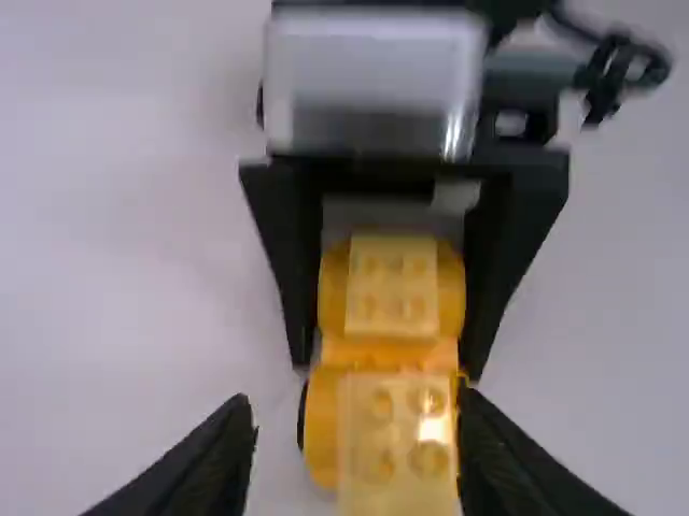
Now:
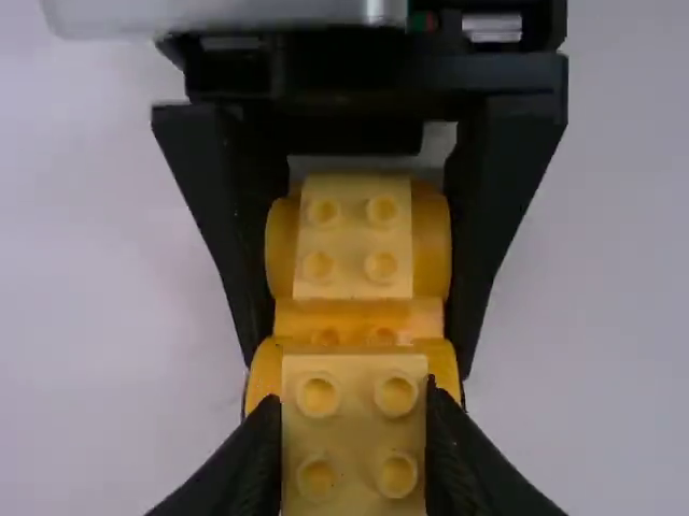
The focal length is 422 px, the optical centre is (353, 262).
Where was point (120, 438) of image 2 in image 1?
[185, 422]
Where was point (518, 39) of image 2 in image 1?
[523, 130]
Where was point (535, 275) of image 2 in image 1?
[528, 305]
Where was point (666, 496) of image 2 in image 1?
[628, 482]
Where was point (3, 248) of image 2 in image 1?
[83, 260]
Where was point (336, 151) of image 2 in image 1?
[372, 196]
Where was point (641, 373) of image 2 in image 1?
[610, 386]
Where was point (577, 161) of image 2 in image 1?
[563, 215]
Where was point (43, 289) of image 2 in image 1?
[118, 296]
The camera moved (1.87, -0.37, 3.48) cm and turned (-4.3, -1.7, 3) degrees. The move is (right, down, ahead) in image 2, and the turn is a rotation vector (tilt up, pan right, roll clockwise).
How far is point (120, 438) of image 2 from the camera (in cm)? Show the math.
In image 1: (185, 422)
Lens distortion: small
Without the rotation = (185, 422) rotated by (4.3, 1.7, -3) degrees = (211, 393)
Disparity in x = 211 − 120 = 91 px
Pixels from centre = 211 − 353 = -142 px
Depth = (focal length × move right − pixels from centre × move ahead) ÷ disparity = (422 × 1.87 − (-142) × 3.48) ÷ 91 = (789.14 − (-494.16)) ÷ 91 = 1283.3 ÷ 91 = 14.1 cm
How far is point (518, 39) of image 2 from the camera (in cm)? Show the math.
In image 1: (523, 130)
Lens distortion: small
Without the rotation = (523, 130) rotated by (4.3, 1.7, -3) degrees = (534, 83)
Disparity in y = 83 − 39 = 44 px
Pixels from centre = 83 − 262 = -179 px
Depth = (focal length × move down − pixels from centre × move ahead) ÷ disparity = (422 × (-0.37) − (-179) × 3.48) ÷ 44 = (-156.14 − (-622.92)) ÷ 44 = 466.78 ÷ 44 = 10.6 cm
